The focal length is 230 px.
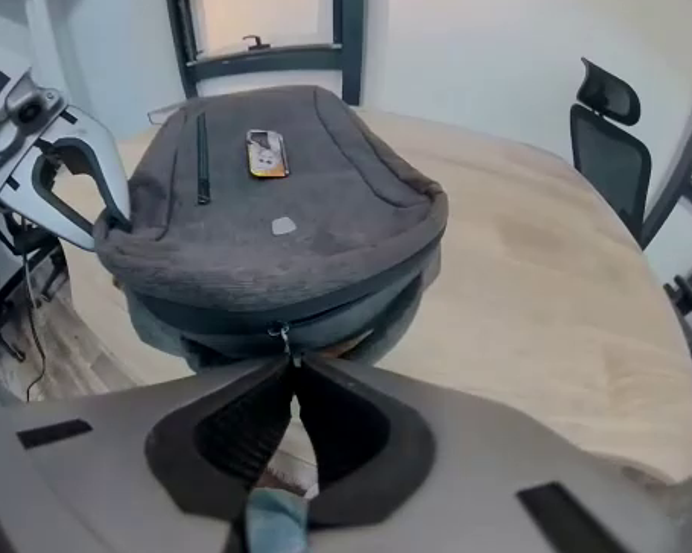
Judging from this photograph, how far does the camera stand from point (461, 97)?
68.9cm

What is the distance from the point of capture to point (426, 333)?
16.9 cm

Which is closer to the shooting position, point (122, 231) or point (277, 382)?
point (277, 382)

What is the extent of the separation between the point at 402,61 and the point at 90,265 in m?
1.04

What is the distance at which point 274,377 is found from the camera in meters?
0.09

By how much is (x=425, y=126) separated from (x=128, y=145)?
0.83 m

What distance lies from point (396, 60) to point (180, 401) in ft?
3.41

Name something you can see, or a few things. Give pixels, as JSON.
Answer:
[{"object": "zipper", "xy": [286, 339]}]

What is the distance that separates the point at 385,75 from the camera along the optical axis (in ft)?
2.25

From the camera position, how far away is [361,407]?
0.235 feet

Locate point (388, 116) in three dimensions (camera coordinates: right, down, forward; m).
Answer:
(0.133, -0.431, 0.544)

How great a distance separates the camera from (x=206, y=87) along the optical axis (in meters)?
0.80

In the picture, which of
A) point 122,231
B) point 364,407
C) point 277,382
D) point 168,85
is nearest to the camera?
point 364,407

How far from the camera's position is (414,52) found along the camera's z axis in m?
0.60

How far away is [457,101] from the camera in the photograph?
70.2 centimetres

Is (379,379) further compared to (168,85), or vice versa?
(168,85)

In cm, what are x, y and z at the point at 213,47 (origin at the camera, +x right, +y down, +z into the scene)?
(-59.5, -110.2, 65.9)

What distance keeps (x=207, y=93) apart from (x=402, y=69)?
97.3 centimetres
